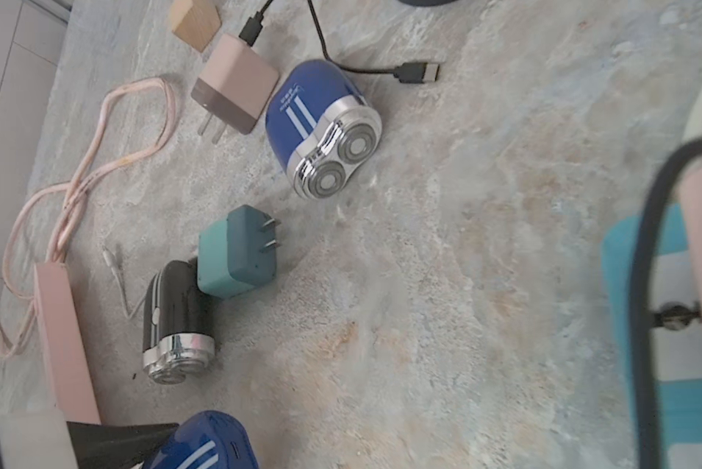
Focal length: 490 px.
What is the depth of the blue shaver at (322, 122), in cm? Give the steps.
True span: about 5.3 cm
Opposite edges: (281, 164), (357, 88)
Span in the image = sqrt((357 - 281)^2 + (164 - 88)^2) = 107 px
Distance = focal length * true span / span in the image = 490 * 5.3 / 107 = 24.3 cm
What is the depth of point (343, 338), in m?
0.258
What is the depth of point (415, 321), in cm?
23.2
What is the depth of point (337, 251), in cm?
27.3
